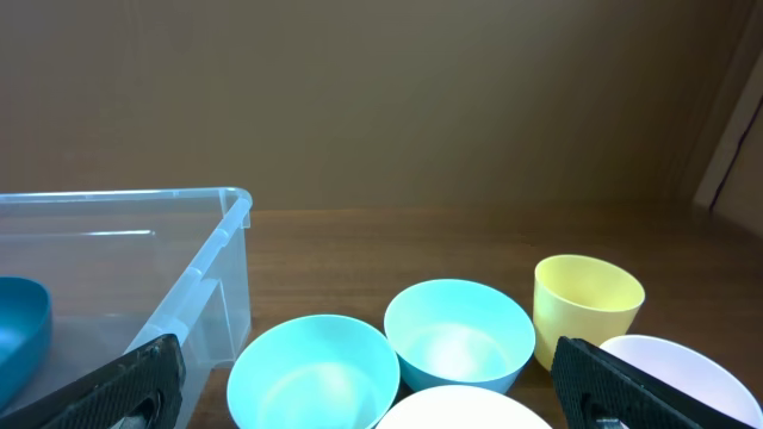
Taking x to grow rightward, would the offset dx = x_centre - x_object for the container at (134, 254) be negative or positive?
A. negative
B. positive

B

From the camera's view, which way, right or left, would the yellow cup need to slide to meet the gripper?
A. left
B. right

A

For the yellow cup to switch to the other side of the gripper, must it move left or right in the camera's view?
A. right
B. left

B

